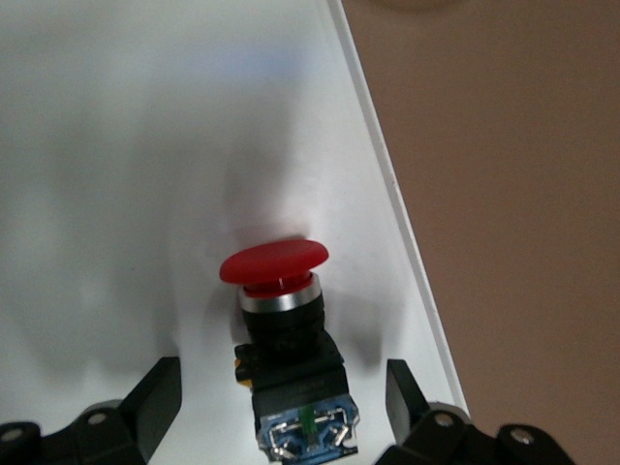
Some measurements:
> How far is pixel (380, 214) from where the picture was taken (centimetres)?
around 15.7 centimetres
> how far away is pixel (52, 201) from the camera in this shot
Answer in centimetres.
around 13.7 centimetres
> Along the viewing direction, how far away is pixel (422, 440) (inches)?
around 3.9 inches
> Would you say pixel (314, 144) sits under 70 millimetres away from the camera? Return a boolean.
false
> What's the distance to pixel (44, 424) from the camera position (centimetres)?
around 14.2 centimetres
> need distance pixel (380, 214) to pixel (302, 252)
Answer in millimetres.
around 42 millimetres
